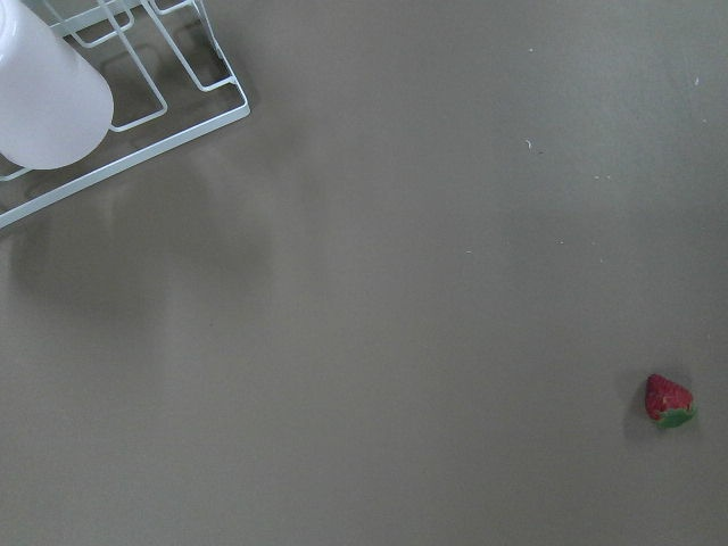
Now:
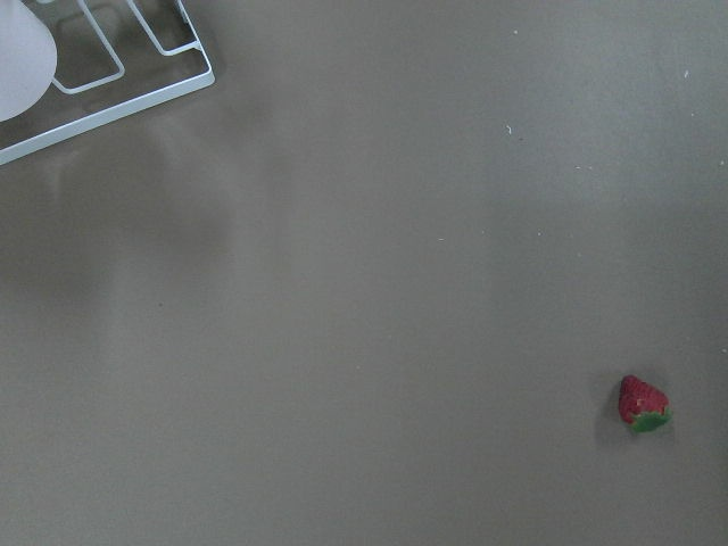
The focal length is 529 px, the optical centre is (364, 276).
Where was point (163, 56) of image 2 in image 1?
[201, 91]
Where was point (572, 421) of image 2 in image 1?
[601, 419]
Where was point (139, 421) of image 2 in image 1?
[197, 433]
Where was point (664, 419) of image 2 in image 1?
[690, 415]
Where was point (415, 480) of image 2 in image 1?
[455, 480]
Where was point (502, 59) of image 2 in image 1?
[519, 77]
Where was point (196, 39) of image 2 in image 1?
[231, 74]
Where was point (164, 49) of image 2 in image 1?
[202, 85]
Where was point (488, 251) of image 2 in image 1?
[514, 261]
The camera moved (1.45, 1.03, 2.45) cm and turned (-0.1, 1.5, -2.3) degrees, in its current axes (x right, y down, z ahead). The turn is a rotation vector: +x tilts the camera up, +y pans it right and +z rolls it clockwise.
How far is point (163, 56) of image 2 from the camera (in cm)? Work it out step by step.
Same point in image 1: (201, 91)
Lens distortion: small
Corrected for the turn = (201, 91) rotated by (0.1, -1.5, 2.3) degrees = (193, 82)
Parallax in x = 193 - 163 = 30 px
Pixels from centre = 193 - 364 = -171 px
Depth = (focal length * move right - pixels from centre * move ahead) / parallax = (529 * 1.45 - (-171) * 2.45) / 30 = (767.05 - (-418.95)) / 30 = 1186 / 30 = 39.5 cm
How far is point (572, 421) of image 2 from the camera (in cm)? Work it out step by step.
Same point in image 1: (601, 419)
Lens distortion: small
Corrected for the turn = (601, 419) rotated by (0.1, -1.5, 2.3) degrees = (579, 425)
Parallax in x = 579 - 572 = 7 px, too small to triangulate
Estimated depth ≈ 36.6 cm
